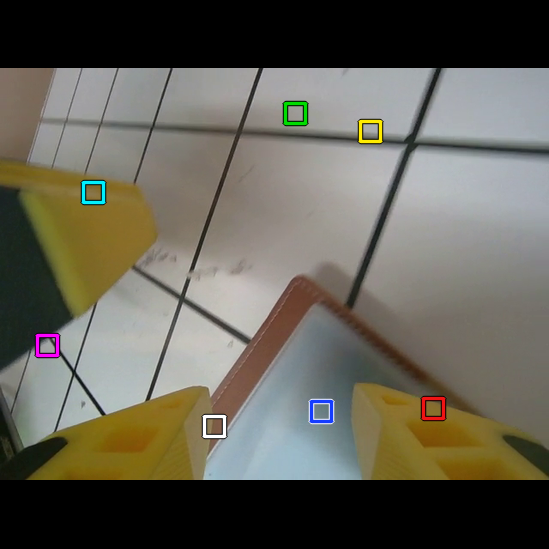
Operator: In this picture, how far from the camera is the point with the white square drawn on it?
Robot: about 14.4 cm
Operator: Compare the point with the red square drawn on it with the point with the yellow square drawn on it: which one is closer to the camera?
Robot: the point with the red square drawn on it
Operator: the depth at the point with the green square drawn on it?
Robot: about 16.5 cm
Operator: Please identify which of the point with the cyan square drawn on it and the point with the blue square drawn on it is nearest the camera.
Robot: the point with the cyan square drawn on it
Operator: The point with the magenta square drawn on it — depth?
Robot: about 30.9 cm
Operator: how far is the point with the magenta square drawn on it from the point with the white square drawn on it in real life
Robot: about 24.7 cm
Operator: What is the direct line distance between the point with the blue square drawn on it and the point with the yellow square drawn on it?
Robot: about 11.1 cm
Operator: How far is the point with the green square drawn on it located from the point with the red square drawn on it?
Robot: about 14.5 cm
